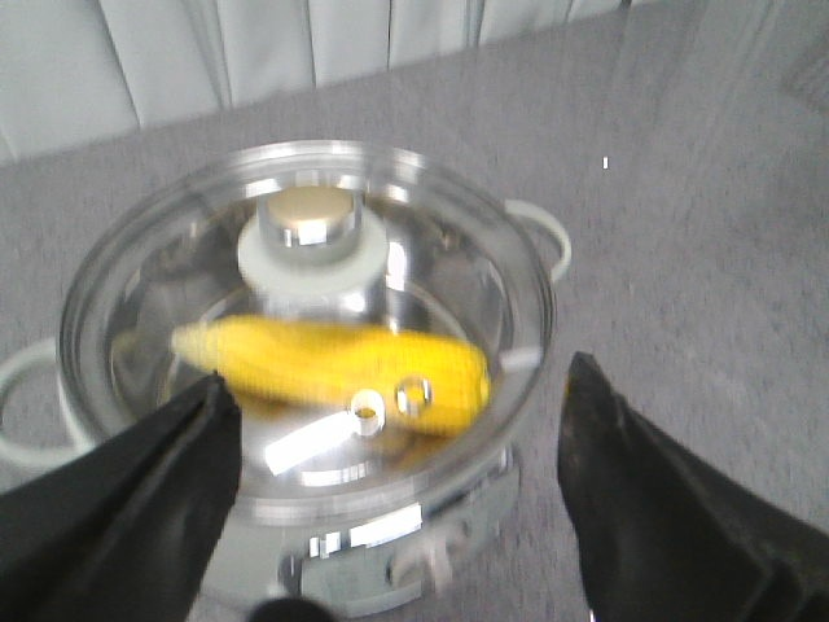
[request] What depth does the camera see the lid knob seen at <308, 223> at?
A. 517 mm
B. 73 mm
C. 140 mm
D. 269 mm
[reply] D. 269 mm
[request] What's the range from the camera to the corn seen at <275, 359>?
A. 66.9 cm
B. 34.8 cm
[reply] B. 34.8 cm
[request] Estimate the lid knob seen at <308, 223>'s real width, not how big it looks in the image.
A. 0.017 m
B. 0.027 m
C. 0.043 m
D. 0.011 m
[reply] C. 0.043 m
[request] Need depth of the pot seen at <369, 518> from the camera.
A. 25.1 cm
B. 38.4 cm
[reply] A. 25.1 cm
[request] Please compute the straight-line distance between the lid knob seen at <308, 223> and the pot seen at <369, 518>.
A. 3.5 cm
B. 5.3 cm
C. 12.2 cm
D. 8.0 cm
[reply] C. 12.2 cm
